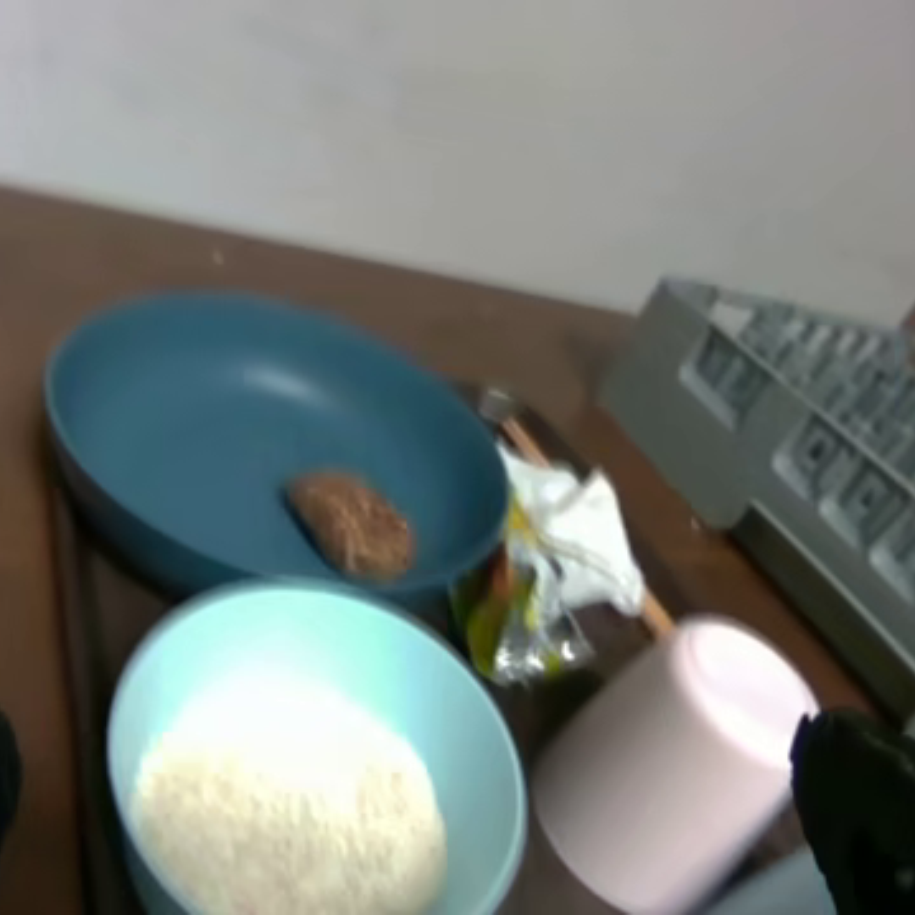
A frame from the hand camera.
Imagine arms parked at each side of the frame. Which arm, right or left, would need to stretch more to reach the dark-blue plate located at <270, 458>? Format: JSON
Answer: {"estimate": "right"}
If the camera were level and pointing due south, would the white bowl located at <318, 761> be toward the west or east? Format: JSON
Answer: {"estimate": "east"}
